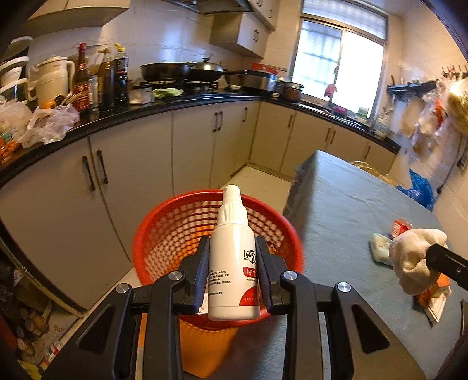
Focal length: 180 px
> Judging by the image, how wide do you think the spray bottle near (232,263) is? I need it in centimetres.
2.7 cm.
> Depth estimate for the spray bottle near (232,263), please. I need it in centimetres.
9.5 cm.
